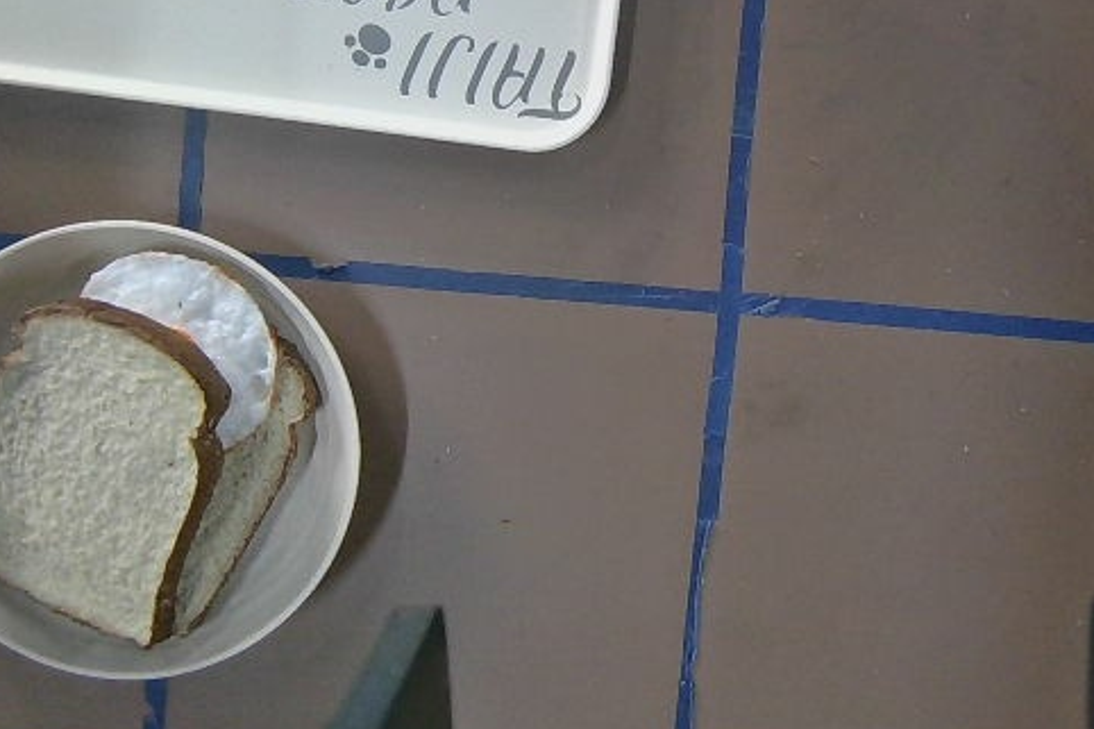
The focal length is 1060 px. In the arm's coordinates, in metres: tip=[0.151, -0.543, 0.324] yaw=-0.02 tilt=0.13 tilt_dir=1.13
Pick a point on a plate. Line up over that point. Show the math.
Plate: pixel (39, 269)
Going straight down, the gripper lands at: (675, 377)
Error right in the image ≈ -0.274 m
Error up in the image ≈ 0.056 m
Image right, in the arm's axes = (cos(yaw), sin(yaw)) = (cos(-0.02), sin(-0.02)) = (1.000, -0.020)
Image up, in the arm's axes = (-sin(yaw), cos(yaw)) = (0.020, 1.000)
Move = error right × image right + error up × image up = -0.274 × (1.000, -0.020) + 0.056 × (0.020, 1.000) = (-0.273, 0.061) m
New position = tip + move = (0.151, -0.543) + (-0.273, 0.061) = (-0.122, -0.482) m
Distance to move = √((-0.273)² + 0.061²) = 0.280 m
Lined up to begin with (within 0.02 m)? 0.280 ≥ 0.02, so no
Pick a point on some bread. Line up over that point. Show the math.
Bread: pixel (91, 459)
Going straight down, the gripper lands at: (675, 377)
Error right in the image ≈ -0.244 m
Error up in the image ≈ -0.024 m
Image right, in the arm's axes = (cos(yaw), sin(yaw)) = (cos(-0.02), sin(-0.02)) = (1.000, -0.020)
Image up, in the arm's axes = (-sin(yaw), cos(yaw)) = (0.020, 1.000)
Move = error right × image right + error up × image up = -0.244 × (1.000, -0.020) + (-0.024) × (0.020, 1.000) = (-0.244, -0.019) m
New position = tip + move = (0.151, -0.543) + (-0.244, -0.019) = (-0.093, -0.562) m
Distance to move = √((-0.244)² + (-0.019)²) = 0.245 m
Lined up to begin with (within 0.02 m)? 0.245 ≥ 0.02, so no
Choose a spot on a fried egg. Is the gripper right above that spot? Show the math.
Fried egg: pixel (171, 289)
Going straight down, the gripper lands at: (675, 377)
Error right in the image ≈ -0.215 m
Error up in the image ≈ 0.046 m
Image right, in the arm's axes = (cos(yaw), sin(yaw)) = (cos(-0.02), sin(-0.02)) = (1.000, -0.020)
Image up, in the arm's axes = (-sin(yaw), cos(yaw)) = (0.020, 1.000)
Move = error right × image right + error up × image up = -0.215 × (1.000, -0.020) + 0.046 × (0.020, 1.000) = (-0.214, 0.050) m
New position = tip + move = (0.151, -0.543) + (-0.214, 0.050) = (-0.063, -0.493) m
Distance to move = √((-0.214)² + 0.050²) = 0.220 m
Lined up (within 0.02 m)? 0.220 ≥ 0.02, so no
